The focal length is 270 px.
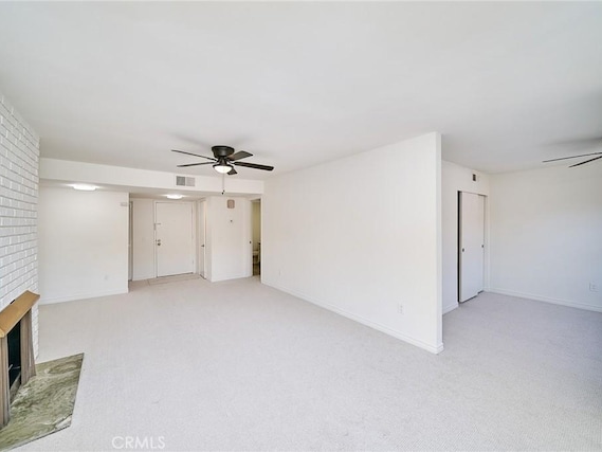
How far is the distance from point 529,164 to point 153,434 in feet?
19.9

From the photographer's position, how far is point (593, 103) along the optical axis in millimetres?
2216

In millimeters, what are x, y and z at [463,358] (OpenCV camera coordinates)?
(1719, 1394, 2826)

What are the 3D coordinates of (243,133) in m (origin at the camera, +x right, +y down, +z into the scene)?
(-0.62, -1.01, 2.96)

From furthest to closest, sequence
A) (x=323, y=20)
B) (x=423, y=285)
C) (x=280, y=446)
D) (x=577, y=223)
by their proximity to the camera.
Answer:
1. (x=577, y=223)
2. (x=423, y=285)
3. (x=280, y=446)
4. (x=323, y=20)

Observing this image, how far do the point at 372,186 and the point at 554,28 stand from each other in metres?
2.40

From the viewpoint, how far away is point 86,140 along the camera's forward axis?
125 inches

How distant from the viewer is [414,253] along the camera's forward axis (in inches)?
126

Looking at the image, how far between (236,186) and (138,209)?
114 inches

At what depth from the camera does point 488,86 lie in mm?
1941

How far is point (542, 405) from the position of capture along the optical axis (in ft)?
6.86

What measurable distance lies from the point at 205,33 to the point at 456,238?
15.4 feet

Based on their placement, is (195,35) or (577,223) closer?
(195,35)

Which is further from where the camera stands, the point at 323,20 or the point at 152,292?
the point at 152,292

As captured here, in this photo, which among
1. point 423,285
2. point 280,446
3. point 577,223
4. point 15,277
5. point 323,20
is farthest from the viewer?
point 577,223

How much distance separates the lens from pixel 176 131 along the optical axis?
9.50 feet

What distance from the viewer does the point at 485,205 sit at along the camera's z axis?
5482 mm

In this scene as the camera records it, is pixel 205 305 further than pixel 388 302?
Yes

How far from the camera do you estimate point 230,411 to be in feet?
6.73

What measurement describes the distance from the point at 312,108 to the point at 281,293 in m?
3.87

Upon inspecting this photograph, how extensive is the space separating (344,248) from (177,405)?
2.81m

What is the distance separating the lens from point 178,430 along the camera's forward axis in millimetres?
1866

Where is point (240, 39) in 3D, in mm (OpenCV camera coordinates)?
(-322, -998, 1447)
